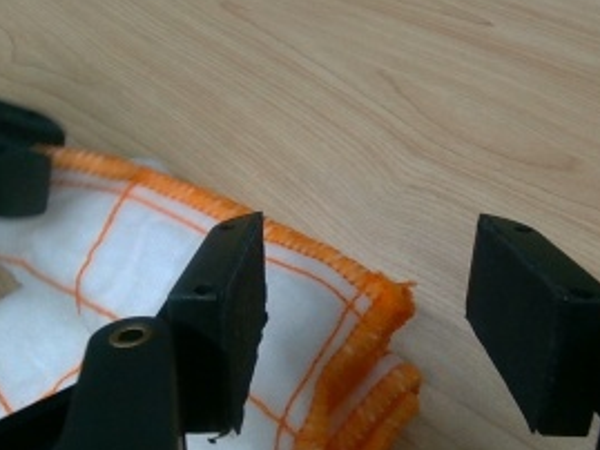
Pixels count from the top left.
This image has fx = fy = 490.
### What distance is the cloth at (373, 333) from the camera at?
143 millimeters.

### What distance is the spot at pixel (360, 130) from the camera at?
212 millimeters.

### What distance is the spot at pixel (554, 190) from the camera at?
177 millimeters.

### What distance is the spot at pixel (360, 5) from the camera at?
263 millimeters.

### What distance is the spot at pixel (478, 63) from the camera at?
222 millimeters.

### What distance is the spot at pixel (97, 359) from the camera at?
65 millimeters.

